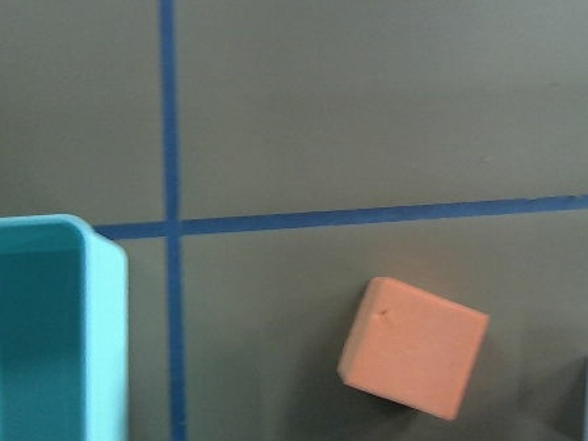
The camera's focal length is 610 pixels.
orange cube position in the image = (414, 347)
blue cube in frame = No.
